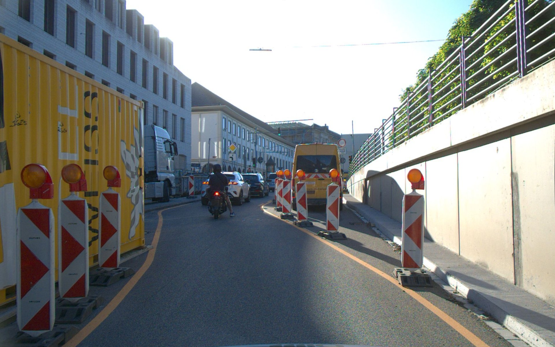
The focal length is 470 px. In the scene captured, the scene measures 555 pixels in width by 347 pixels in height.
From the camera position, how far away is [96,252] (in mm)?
5518

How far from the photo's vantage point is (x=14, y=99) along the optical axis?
471 centimetres

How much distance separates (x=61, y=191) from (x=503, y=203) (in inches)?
221

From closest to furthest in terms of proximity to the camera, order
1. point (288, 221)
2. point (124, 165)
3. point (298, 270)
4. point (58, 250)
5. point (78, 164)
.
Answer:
point (58, 250), point (78, 164), point (298, 270), point (124, 165), point (288, 221)

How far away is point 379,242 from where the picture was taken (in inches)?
400

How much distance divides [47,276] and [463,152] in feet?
20.9

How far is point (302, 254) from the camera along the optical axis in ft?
28.5

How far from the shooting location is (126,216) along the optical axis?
665cm

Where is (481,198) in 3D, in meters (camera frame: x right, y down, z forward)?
(2.98, 0.40, 7.00)

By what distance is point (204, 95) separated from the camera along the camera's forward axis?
2802 inches

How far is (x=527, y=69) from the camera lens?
18.4 feet

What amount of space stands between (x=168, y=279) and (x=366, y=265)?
321 centimetres

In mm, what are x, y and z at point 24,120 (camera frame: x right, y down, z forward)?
(-2656, -492, 4815)

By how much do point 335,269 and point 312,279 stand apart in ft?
2.50

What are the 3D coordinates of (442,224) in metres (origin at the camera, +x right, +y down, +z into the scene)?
(3.04, 0.96, 8.83)

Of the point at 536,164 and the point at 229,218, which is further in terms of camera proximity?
the point at 229,218

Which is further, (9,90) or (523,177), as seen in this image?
(523,177)

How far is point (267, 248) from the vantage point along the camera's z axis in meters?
9.20

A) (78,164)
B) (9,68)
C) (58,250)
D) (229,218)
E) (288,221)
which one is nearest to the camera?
(58,250)

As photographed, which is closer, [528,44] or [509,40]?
[528,44]

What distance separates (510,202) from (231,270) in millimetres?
4055

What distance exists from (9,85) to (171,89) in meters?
46.7

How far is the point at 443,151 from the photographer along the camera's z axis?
8.75 m
